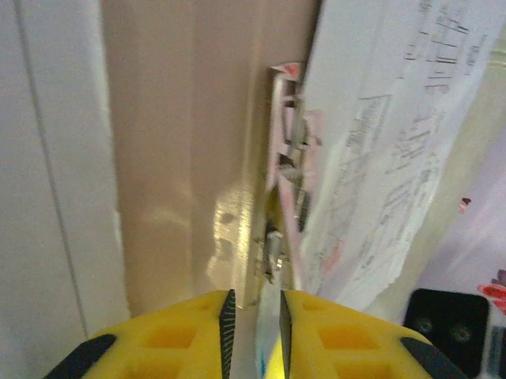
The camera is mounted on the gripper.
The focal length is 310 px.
[request] How far do the arm's fingertips sit from the drawing sheet at [396, 69]? [inches]
[reply] About 4.4 in
